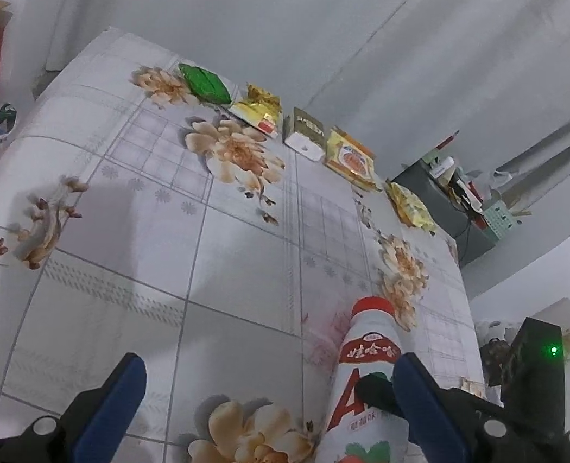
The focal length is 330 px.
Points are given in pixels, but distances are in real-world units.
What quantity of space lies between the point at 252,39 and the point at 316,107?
0.305 m

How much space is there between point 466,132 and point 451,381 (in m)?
1.168

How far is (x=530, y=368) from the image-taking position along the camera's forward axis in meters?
0.157

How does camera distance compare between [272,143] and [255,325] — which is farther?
[272,143]

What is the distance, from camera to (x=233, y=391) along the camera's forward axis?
20.0 cm

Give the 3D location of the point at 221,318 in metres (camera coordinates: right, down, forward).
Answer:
(-0.045, 0.061, 0.229)

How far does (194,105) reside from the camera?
1.220 ft

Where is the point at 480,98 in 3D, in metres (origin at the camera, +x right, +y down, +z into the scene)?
(0.673, -0.476, 0.946)

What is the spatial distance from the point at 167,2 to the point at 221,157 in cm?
79.8

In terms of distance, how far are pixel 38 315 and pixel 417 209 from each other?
21.37 inches

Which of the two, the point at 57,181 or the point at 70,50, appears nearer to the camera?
the point at 57,181

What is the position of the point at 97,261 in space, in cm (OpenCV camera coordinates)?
(-12.3, 1.7, 19.5)

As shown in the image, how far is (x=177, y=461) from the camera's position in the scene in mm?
151

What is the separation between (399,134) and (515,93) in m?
0.576

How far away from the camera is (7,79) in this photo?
0.632 meters

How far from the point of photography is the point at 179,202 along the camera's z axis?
0.270 m

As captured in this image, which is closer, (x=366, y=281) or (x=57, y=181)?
(x=57, y=181)

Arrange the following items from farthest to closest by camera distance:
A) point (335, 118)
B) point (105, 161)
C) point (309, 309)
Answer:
point (335, 118) > point (309, 309) > point (105, 161)

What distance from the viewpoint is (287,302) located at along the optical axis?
27.6 centimetres

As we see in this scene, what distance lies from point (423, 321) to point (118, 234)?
36.5 cm

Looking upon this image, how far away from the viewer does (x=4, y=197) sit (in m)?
0.172

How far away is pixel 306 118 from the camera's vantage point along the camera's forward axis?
0.461 m

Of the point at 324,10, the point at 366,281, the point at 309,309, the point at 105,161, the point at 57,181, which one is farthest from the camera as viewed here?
the point at 324,10
